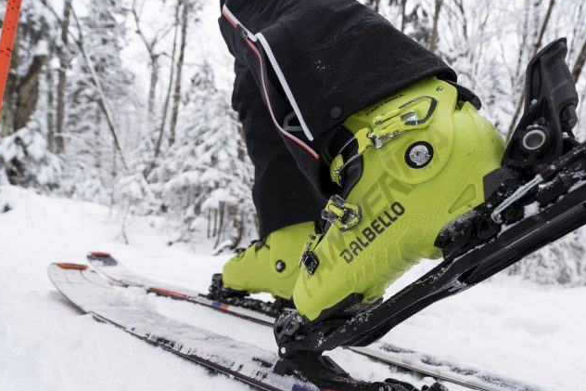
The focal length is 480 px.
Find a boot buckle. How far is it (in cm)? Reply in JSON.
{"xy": [401, 120], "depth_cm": 56.3}
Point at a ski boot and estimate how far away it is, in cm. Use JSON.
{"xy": [395, 196], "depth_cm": 58.5}
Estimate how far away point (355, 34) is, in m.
0.594
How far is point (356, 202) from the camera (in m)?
0.624
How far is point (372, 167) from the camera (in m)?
0.602
